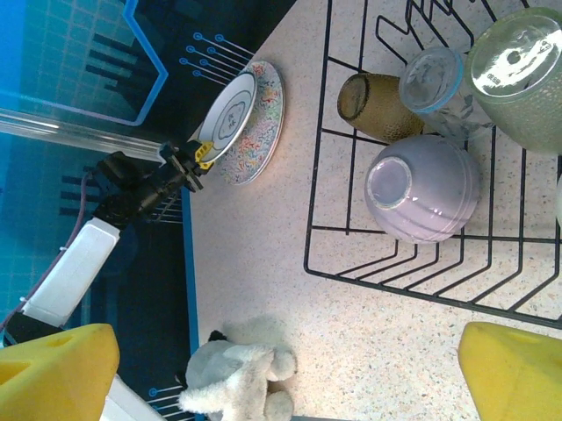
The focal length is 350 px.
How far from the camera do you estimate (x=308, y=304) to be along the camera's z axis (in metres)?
0.53

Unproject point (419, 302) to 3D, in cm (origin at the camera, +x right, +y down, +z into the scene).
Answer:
(15.5, 10.0, 38.8)

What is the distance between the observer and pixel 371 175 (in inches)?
13.70

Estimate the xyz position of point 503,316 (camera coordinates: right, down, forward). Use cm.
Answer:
(14.0, 6.5, 21.6)

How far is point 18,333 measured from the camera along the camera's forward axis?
43.7cm

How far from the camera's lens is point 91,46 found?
2.212 ft

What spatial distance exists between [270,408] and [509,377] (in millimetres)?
516

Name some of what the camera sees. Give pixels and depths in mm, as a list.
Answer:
- brown cup (373, 107): 349 mm
- translucent cup (435, 79): 292 mm
- upturned lilac bowl (421, 189): 310 mm

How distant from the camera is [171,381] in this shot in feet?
2.69

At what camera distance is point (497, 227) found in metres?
0.33

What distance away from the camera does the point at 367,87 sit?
345 millimetres

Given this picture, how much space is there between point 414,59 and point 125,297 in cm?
79.8

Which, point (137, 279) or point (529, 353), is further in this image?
point (137, 279)

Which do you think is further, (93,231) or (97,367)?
(93,231)

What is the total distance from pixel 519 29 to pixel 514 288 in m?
0.22

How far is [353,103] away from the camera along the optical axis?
1.187ft

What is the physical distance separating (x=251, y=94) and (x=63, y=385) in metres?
0.66

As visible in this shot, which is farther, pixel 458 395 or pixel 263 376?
pixel 263 376
